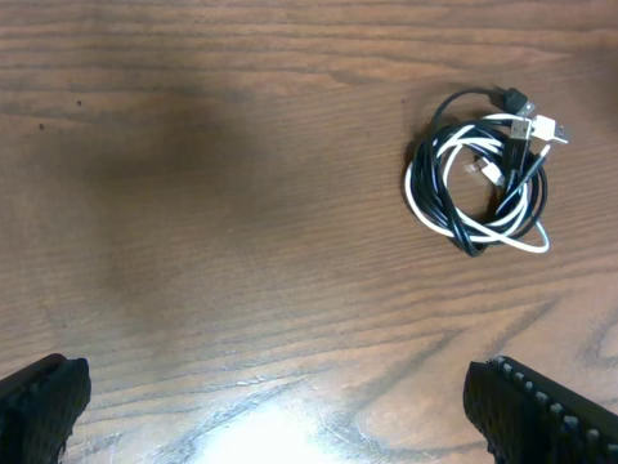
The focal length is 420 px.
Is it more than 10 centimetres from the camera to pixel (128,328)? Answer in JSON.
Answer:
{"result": true}
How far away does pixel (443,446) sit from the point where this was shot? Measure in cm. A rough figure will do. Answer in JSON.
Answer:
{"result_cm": 27}
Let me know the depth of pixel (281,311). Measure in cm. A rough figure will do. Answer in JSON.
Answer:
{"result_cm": 26}
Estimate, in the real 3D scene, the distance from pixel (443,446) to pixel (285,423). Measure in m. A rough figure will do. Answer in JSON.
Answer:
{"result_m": 0.10}
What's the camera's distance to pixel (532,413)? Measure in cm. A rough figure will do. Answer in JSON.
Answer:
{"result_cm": 8}
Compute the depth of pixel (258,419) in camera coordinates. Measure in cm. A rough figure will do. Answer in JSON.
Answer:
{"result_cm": 24}
